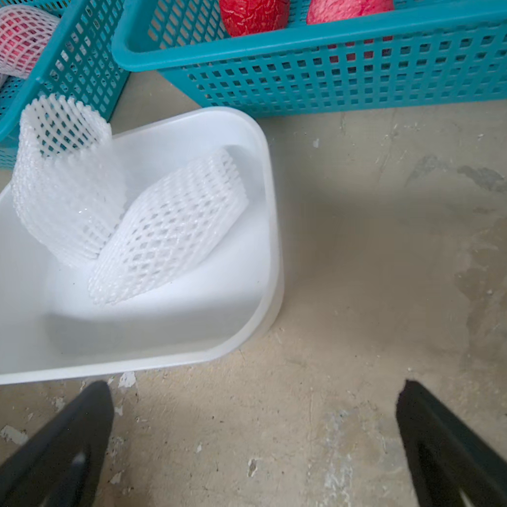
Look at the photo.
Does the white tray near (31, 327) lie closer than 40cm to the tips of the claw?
yes

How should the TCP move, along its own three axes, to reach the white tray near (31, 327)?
left 19.1cm, then down 11.9cm, then forward 14.7cm

